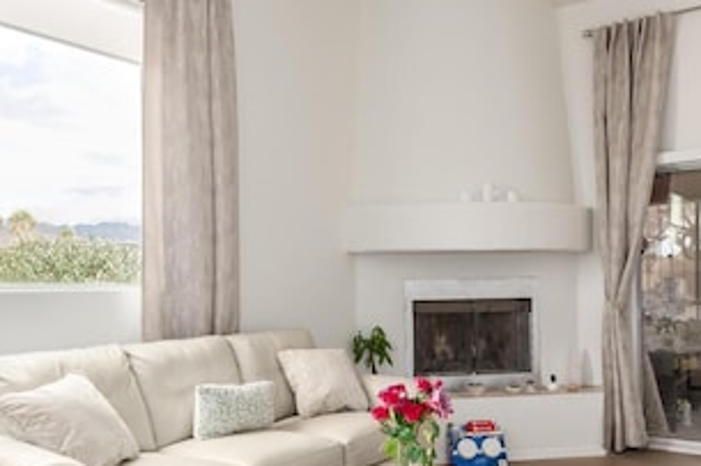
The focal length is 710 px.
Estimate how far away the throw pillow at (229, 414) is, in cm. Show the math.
Endpoints: (192, 412), (276, 412)
Real span ~ 36.9 cm
Apparent span = 276 - 192 = 84 px
Distance from the camera = focal length * real span / apparent span = 710 * 36.9 / 84 = 311.9 cm
